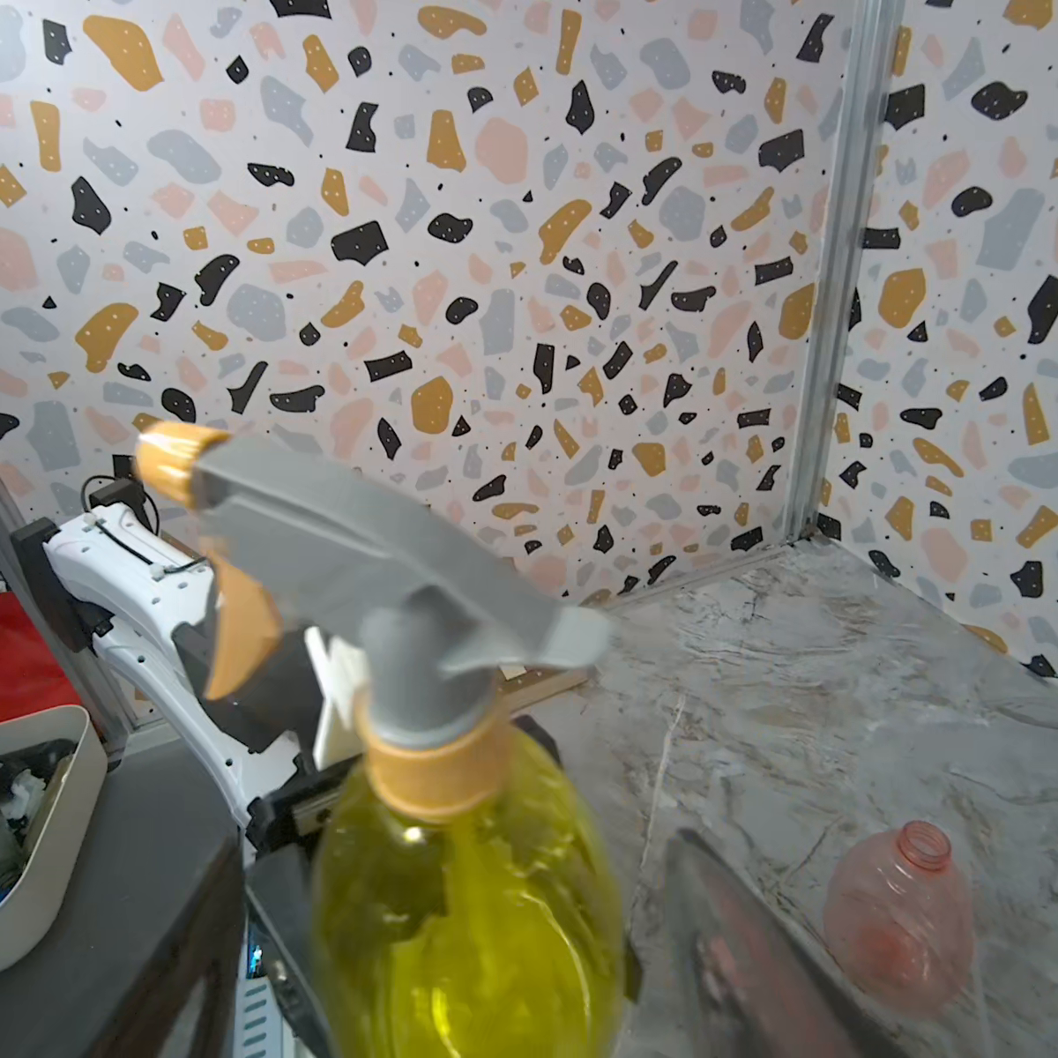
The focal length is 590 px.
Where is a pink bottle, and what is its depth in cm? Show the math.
Pixel: (899, 901)
Edge pixels: (833, 957), (969, 894)
Size in pixels = sqrt((969 - 833)^2 + (957 - 894)^2) = 150 px
True size: about 11.4 cm
Distance from the camera = focal length * true size / size in pixels = 590 * 11.4 / 150 = 44.8 cm
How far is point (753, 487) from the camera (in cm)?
89.4
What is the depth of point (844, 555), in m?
0.838
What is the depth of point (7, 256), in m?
0.550
